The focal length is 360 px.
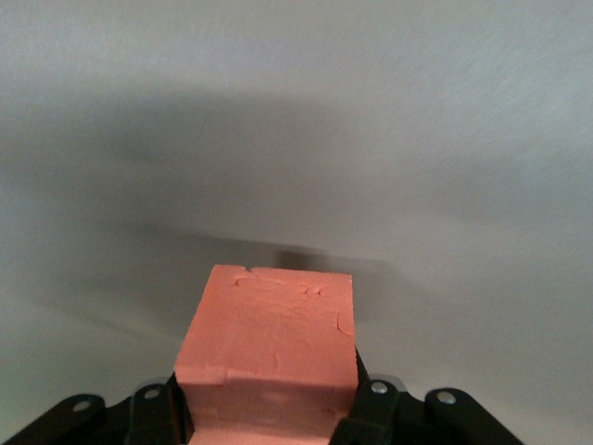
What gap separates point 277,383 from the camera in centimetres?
11.2

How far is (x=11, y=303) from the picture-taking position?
23.8 centimetres

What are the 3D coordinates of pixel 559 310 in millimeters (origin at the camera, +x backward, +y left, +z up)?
(-186, -136, -45)

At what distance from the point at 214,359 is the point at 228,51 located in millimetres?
140

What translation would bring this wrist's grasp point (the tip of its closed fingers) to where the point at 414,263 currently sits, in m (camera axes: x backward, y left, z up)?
(-0.027, -0.072, 0.039)

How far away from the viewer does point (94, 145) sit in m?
0.197

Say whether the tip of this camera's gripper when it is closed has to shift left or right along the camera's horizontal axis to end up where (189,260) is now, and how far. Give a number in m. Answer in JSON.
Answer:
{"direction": "left", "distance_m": 0.053}

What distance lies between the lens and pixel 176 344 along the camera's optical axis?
0.745 ft

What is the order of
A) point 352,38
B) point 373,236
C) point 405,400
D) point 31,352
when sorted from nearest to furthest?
point 405,400
point 352,38
point 373,236
point 31,352

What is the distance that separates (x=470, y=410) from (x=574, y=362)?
13.8cm

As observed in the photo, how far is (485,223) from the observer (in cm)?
17.9

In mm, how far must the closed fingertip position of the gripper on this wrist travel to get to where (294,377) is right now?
53

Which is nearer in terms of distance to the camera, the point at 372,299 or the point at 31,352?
the point at 372,299

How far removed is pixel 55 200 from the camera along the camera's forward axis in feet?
0.690

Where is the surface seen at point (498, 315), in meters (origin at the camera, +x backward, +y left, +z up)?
(-0.192, -0.108, -0.049)

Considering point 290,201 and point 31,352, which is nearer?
point 290,201

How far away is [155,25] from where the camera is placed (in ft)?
0.573

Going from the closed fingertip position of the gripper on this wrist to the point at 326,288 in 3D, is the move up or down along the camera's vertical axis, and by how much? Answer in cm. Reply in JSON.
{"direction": "up", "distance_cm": 3.3}

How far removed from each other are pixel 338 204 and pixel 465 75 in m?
0.083

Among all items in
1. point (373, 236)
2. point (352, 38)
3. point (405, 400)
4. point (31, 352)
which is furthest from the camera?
point (31, 352)

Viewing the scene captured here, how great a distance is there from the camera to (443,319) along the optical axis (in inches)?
7.77

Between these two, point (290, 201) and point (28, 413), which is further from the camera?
point (28, 413)

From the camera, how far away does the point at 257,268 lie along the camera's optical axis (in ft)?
0.508

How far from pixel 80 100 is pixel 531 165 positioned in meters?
0.232

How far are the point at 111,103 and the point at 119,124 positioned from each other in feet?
0.038

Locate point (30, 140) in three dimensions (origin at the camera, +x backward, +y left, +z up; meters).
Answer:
(-0.202, 0.153, 0.047)
